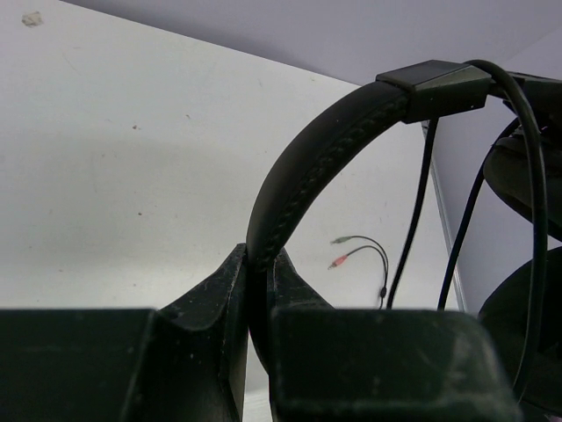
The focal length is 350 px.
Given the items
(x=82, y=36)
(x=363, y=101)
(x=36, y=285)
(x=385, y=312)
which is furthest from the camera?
(x=82, y=36)

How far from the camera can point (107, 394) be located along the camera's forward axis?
3.0 cm

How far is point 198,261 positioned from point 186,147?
0.19m

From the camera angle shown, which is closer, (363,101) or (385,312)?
(385,312)

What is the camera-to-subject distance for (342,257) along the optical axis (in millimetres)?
655

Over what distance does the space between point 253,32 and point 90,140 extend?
0.36 metres

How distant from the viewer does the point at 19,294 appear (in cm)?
42.6

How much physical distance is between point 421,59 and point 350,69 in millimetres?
152

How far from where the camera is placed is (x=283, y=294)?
0.09 m

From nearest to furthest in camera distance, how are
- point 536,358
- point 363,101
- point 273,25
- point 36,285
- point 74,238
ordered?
point 363,101 < point 536,358 < point 36,285 < point 74,238 < point 273,25

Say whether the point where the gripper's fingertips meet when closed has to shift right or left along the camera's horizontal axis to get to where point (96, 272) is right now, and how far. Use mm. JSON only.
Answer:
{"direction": "left", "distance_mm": 239}

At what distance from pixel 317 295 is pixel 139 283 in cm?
45.6

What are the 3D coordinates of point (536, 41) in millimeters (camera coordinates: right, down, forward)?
(546, -358, 709)

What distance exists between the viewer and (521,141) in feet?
0.39

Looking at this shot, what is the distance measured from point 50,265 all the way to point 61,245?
0.095ft

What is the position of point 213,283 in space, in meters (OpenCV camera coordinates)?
(-0.017, 0.020, 0.098)

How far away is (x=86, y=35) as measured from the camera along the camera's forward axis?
0.55m

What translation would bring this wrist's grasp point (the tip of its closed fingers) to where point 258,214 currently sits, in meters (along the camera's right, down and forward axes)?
(0.000, -0.017, -0.036)

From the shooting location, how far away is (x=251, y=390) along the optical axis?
51.5 centimetres

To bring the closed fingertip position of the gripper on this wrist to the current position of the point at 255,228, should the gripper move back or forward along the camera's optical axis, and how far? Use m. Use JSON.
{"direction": "back", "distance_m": 0.036}

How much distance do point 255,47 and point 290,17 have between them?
96mm

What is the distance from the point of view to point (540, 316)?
14.3 cm

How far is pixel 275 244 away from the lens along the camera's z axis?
0.11 meters

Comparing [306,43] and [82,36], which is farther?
[306,43]

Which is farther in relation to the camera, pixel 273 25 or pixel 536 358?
pixel 273 25

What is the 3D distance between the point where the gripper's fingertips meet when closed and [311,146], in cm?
6.1

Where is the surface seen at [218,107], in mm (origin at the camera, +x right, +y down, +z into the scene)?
(-102, -193, 625)
